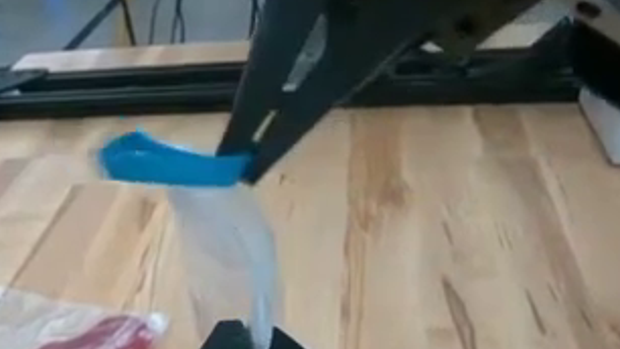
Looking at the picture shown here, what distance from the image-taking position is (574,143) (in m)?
0.535

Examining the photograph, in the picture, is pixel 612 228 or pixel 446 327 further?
pixel 612 228

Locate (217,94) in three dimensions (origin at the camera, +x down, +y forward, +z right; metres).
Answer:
(-0.073, 0.611, -0.087)

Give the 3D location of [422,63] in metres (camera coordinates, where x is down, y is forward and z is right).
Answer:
(-0.096, 0.622, 0.095)

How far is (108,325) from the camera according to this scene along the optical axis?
37.0 centimetres

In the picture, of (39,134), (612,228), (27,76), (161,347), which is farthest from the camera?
(27,76)

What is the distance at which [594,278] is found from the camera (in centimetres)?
40.2

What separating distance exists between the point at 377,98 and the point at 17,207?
319 mm

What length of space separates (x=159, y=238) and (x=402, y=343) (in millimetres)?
184

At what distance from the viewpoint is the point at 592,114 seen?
1.793ft

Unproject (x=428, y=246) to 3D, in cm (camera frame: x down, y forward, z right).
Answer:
(4.6, 43.1, 7.2)

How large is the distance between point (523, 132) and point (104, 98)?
0.368 meters

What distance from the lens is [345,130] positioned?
56.9cm

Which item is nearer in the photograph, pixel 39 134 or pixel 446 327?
pixel 446 327

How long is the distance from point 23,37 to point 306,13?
359.6 cm

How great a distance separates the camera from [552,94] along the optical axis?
58.9 centimetres

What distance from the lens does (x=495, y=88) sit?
0.592 meters

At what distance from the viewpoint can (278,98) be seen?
15.6 cm

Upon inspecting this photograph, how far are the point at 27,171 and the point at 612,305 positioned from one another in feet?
1.443

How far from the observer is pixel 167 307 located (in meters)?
0.388

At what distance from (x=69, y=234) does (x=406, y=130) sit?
0.283 metres

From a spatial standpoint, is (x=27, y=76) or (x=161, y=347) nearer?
(x=161, y=347)

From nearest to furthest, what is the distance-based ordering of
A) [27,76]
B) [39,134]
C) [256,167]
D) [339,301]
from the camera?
[256,167] < [339,301] < [39,134] < [27,76]
